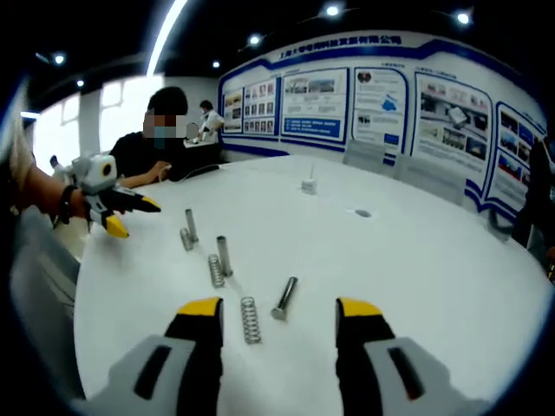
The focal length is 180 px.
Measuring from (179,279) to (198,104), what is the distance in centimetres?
495.5

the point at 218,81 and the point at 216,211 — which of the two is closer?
the point at 216,211

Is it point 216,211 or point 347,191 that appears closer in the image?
point 216,211

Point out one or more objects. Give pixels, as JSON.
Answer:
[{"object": "person", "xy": [159, 131]}]

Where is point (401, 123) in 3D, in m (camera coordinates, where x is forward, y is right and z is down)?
(1.456, 1.303, -0.976)

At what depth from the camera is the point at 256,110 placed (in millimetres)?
3075

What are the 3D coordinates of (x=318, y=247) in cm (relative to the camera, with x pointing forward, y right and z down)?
(28.8, 6.2, 5.4)

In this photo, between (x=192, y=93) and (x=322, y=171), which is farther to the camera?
(x=192, y=93)

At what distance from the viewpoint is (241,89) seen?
3.19 metres

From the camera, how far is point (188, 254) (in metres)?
0.25

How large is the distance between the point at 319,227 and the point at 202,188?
375 mm

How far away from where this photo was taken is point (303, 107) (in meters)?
2.32

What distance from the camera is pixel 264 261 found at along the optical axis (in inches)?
9.95

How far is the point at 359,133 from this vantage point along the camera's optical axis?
188.9cm

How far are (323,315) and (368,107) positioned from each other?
2.24 m

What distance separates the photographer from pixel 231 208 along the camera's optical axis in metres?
0.40

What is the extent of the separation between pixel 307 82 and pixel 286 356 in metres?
2.86

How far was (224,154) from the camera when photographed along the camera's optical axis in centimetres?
452.7
